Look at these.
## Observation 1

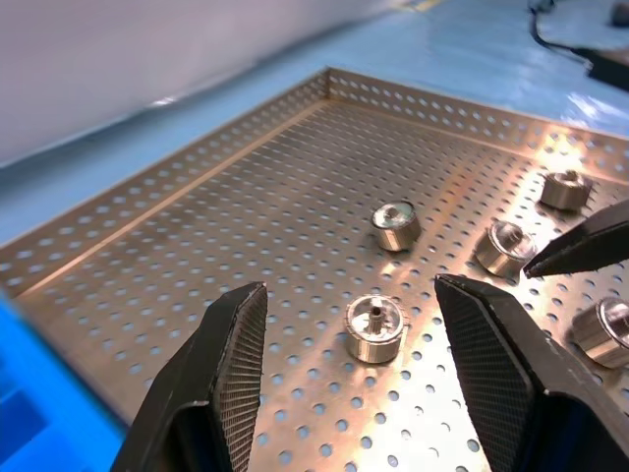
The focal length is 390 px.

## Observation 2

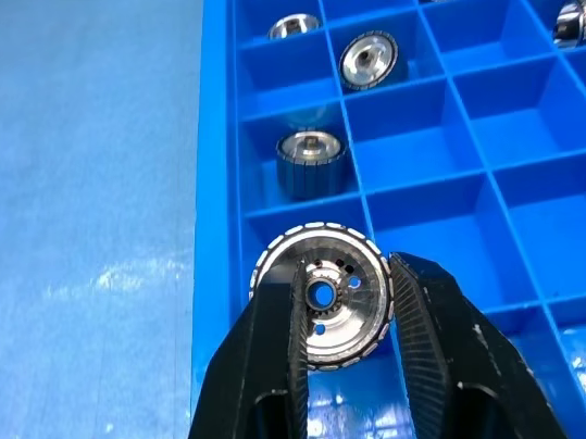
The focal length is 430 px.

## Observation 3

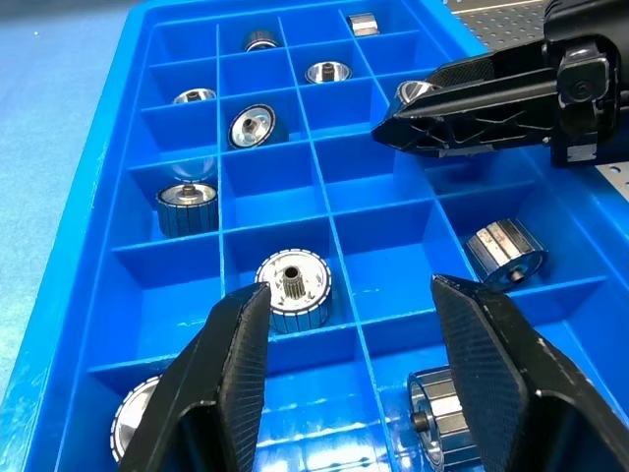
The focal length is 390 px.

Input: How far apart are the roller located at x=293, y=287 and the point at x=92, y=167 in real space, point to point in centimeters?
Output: 11.3 centimetres
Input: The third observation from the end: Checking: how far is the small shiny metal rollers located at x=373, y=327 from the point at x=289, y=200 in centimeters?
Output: Approximately 16.7 centimetres.
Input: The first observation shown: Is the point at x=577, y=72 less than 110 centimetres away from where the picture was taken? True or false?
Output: True.
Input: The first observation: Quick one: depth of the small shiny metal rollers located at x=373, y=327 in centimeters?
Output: Roughly 23.3 centimetres from the viewpoint.
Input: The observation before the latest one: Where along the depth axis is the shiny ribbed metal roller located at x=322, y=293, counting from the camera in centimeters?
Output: Maybe 11.7 centimetres.
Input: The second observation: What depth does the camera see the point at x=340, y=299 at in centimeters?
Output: Approximately 11.4 centimetres.
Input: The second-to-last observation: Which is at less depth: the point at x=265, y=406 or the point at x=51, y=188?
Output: The point at x=265, y=406 sits closer.
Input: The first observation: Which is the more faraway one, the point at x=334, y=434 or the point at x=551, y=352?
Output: The point at x=334, y=434 is the farther one.
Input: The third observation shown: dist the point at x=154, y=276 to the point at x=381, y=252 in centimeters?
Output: Estimated: 11.5 centimetres.
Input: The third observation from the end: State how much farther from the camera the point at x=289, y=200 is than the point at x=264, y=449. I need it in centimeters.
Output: 15.5 centimetres, approximately.
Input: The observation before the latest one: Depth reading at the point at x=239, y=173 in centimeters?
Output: Approximately 18.8 centimetres.
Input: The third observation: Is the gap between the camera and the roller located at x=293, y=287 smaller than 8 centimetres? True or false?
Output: False.
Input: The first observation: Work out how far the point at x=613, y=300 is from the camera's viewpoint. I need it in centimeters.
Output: 23.6 centimetres, roughly.
